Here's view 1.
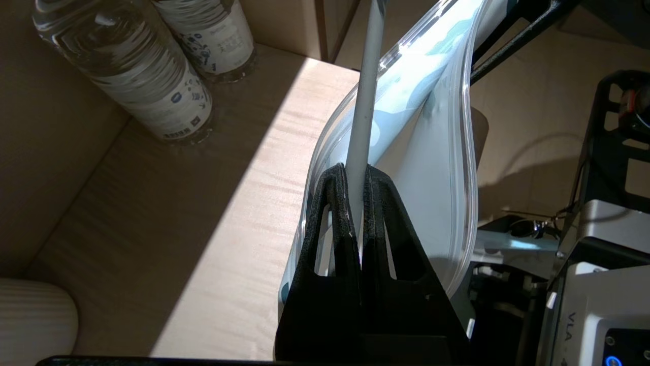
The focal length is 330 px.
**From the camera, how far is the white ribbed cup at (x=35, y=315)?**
Roughly 0.242 meters.

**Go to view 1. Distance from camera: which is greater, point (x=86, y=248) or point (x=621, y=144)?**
Looks like point (x=621, y=144).

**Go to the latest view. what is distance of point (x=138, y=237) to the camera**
0.306 meters.

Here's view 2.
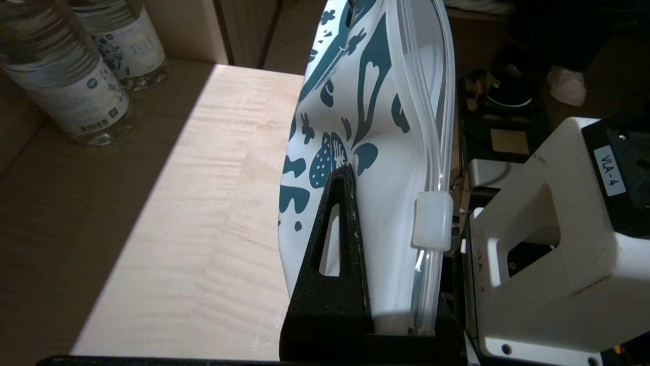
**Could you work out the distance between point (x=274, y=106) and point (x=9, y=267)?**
About 0.282 meters apart.

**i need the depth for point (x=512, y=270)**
The camera is 0.444 meters from point (x=512, y=270).

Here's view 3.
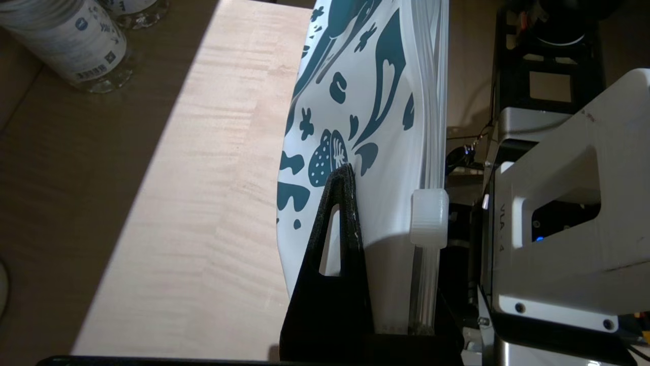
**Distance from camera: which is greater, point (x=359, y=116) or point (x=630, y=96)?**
Looks like point (x=630, y=96).

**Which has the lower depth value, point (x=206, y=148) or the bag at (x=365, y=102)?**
Pretty sure it's the bag at (x=365, y=102).

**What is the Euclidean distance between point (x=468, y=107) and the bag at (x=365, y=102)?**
Around 1.235 meters, point to point.

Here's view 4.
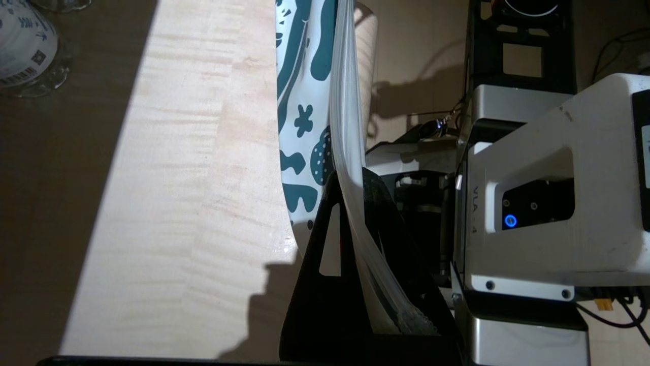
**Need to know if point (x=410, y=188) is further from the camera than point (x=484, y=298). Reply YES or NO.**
YES

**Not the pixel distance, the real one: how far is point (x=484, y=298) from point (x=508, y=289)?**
Straight line: 0.031 meters.

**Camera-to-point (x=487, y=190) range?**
0.398 meters from the camera.

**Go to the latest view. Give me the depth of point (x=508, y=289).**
0.409 meters or so.

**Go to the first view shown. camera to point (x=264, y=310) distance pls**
Maybe 0.276 meters.

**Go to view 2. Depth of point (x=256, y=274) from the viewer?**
It's roughly 0.281 meters from the lens.

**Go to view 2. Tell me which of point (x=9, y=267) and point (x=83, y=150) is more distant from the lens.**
Point (x=83, y=150) is the farther one.

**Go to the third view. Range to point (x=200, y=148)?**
About 0.300 meters from the camera.

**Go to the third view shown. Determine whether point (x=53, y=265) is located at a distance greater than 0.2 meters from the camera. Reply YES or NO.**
YES

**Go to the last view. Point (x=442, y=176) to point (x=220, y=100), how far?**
Approximately 0.705 meters.

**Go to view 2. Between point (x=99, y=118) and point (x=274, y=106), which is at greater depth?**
Looks like point (x=274, y=106).

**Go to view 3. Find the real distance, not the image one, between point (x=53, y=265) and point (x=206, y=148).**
About 0.155 meters apart.

